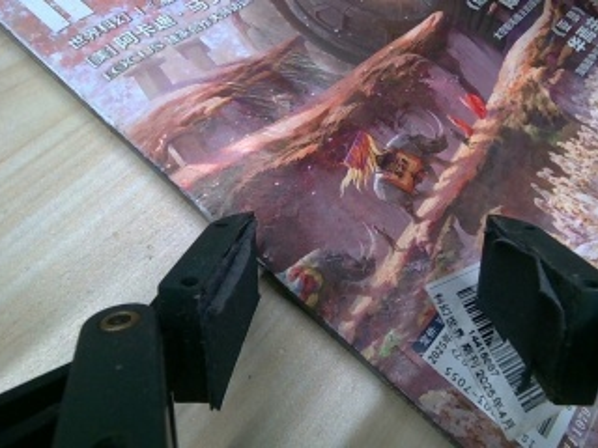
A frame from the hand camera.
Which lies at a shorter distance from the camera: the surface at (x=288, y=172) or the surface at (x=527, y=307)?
surface at (x=527, y=307)
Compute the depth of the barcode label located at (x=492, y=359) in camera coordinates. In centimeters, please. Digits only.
10.2
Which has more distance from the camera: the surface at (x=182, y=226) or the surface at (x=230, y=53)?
surface at (x=230, y=53)
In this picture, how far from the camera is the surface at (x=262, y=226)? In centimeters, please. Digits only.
11.3
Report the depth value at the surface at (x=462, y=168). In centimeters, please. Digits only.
12.5
